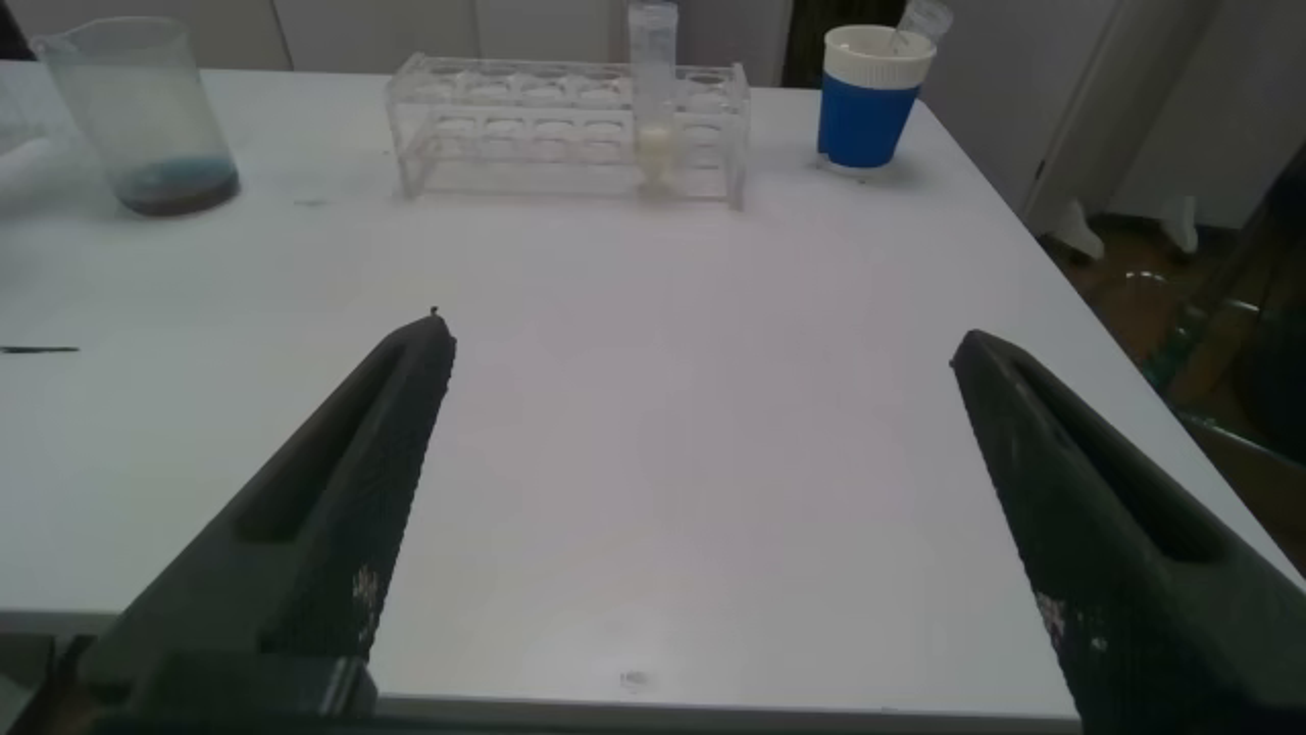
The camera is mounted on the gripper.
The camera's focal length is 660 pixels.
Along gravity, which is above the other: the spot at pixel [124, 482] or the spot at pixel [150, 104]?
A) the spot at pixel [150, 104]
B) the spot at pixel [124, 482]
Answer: A)
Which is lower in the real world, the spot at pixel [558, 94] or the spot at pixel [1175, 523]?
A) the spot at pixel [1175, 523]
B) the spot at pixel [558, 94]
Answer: B)
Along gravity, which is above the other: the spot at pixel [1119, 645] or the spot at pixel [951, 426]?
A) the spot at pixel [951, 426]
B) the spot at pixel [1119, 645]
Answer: B)
